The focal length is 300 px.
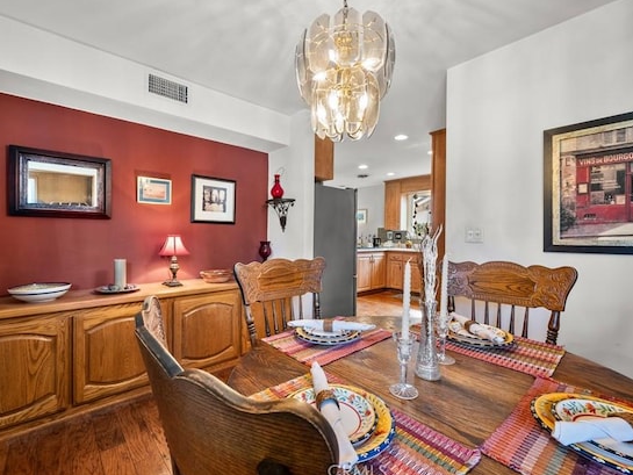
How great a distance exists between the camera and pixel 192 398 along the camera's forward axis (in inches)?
14.6

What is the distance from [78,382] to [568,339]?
9.89 ft

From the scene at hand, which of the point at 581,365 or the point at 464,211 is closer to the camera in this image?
the point at 581,365

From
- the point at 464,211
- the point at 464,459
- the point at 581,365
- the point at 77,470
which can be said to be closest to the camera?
the point at 464,459

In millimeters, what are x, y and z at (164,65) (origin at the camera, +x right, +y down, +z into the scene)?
(-1153, -1302, 2233)

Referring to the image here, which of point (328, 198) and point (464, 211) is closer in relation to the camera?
point (464, 211)

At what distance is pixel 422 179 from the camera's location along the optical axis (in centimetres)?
665

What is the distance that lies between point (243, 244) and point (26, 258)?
1.72 metres

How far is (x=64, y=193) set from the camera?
2.15 metres

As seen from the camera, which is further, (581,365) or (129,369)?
(129,369)

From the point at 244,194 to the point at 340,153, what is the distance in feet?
6.72

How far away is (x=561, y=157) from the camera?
1.86 m

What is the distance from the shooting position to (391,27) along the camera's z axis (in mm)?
1870

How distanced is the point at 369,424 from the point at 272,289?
2.94 feet

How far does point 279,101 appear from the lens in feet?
9.36

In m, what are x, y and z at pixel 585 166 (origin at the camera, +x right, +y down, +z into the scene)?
(1.54, -0.41, 1.78)

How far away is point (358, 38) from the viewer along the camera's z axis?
4.21ft

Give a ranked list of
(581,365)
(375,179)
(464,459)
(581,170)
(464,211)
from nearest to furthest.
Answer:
(464,459) < (581,365) < (581,170) < (464,211) < (375,179)

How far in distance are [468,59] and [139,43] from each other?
2312 millimetres

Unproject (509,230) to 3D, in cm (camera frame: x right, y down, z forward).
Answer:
(129, -5, 208)

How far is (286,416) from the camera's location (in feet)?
0.97

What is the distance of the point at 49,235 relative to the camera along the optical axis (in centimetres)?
211

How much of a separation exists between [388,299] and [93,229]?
15.1ft
